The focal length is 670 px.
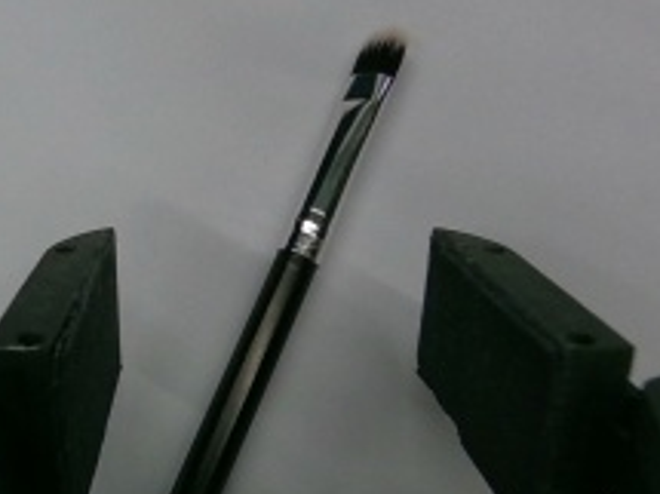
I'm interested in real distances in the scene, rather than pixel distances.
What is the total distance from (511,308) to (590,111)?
0.078 metres

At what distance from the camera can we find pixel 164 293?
11.7cm

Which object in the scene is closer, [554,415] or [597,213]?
[554,415]

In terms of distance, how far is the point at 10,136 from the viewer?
12.1 centimetres

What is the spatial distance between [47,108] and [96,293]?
0.062 m

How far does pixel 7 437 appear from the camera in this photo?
6.3 cm

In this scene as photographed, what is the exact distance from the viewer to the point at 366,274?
12.4 cm

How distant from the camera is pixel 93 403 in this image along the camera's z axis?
7.7cm

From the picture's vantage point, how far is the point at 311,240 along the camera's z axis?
0.123 metres

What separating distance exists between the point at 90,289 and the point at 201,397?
42 millimetres

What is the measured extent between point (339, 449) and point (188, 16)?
0.090m

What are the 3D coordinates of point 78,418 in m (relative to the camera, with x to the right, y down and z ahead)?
(-0.028, 0.019, 0.070)

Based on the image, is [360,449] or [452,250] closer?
[452,250]

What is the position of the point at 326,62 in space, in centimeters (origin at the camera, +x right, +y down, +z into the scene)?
(-0.1, -3.8, 13.8)

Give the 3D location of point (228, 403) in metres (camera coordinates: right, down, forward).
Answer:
(-0.017, 0.026, 0.110)

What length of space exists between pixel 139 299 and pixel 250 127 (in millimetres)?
40

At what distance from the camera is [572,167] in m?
0.138

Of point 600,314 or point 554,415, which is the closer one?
point 554,415

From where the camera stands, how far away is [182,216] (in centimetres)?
12.2

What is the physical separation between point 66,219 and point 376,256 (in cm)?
5.8

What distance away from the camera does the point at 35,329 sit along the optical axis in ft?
0.211

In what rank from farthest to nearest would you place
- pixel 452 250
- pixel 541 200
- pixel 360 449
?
pixel 541 200, pixel 360 449, pixel 452 250

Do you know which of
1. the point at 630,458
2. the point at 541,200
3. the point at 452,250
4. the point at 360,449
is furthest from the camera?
the point at 541,200
